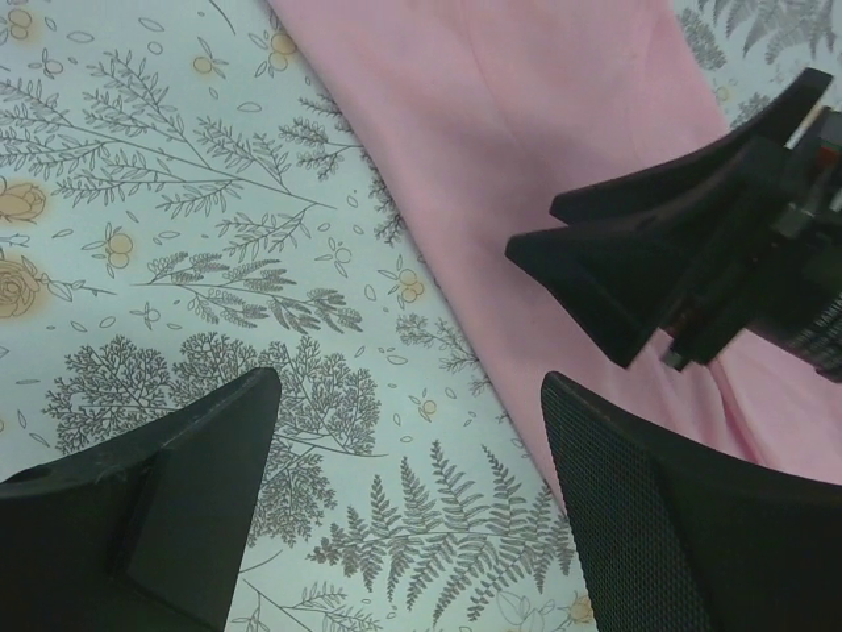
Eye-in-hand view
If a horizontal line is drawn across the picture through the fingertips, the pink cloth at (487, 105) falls above it.
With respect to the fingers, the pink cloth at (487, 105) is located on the right.
